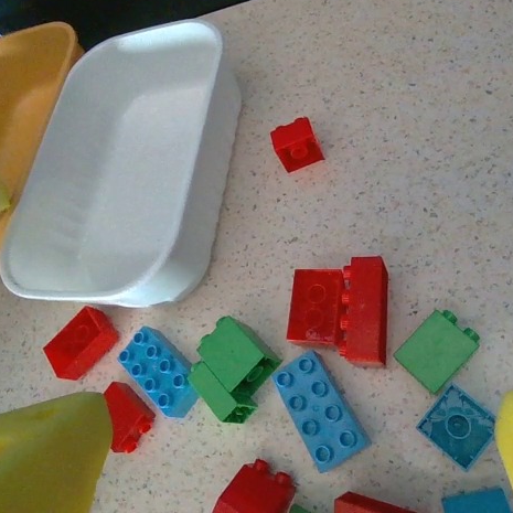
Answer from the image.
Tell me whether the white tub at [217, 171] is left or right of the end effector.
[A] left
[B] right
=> [A]
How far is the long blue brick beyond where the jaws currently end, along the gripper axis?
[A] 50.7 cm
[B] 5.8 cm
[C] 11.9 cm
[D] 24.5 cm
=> [C]
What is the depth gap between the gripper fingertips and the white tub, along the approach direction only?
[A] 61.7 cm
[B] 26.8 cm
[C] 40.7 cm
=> [B]
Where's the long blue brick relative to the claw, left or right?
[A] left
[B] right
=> [B]
